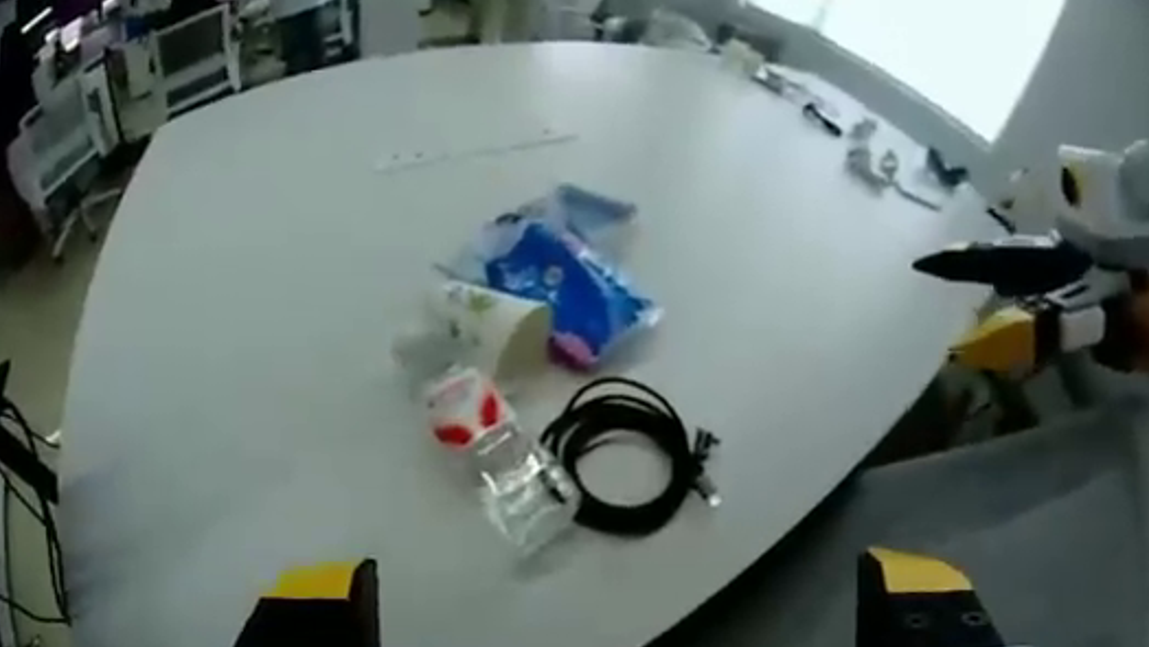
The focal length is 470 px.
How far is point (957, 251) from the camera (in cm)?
25.8
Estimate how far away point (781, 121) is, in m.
0.95
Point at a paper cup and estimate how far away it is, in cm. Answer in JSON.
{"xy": [501, 327], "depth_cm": 30.9}
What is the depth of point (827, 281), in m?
0.54
